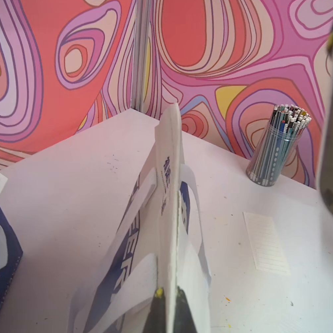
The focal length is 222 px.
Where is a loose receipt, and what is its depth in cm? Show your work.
Position in the image: (265, 246)
Endpoints: (257, 214), (273, 273)
Span in the image = √((273 - 257)² + (273 - 214)²) = 61 px
Physical span ≈ 13.0 cm
Distance from the camera = focal length · physical span / span in the image = 222 · 13.0 / 61 = 47.3 cm
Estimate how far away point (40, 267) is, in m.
0.355
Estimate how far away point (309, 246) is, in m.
0.472
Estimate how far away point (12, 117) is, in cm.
50.0
